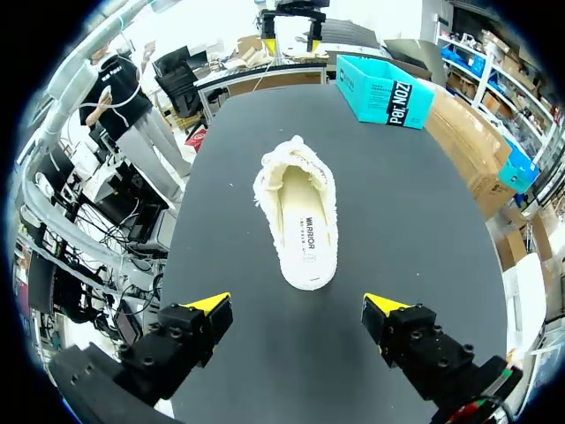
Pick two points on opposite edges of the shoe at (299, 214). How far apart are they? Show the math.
True size ≈ 8.8 cm
Opposite edges: (268, 226), (336, 201)
Size in pixels = √((336 − 268)² + (226 − 201)²) = 72 px
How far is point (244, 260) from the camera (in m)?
0.275
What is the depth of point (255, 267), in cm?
26.8
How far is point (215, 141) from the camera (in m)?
0.441
